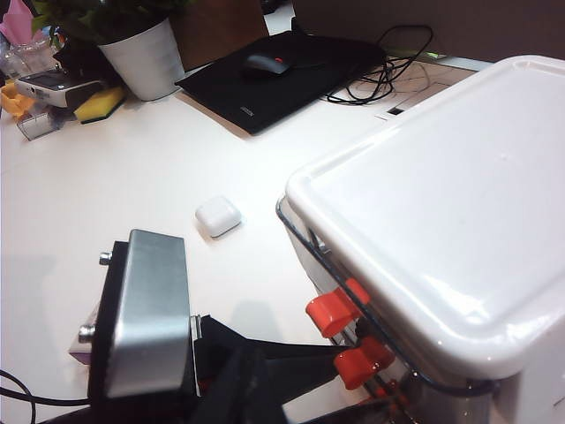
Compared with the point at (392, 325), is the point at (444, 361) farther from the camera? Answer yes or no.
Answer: No.
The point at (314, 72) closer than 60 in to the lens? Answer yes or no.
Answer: Yes.
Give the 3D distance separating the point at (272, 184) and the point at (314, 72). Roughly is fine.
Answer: 11 in.
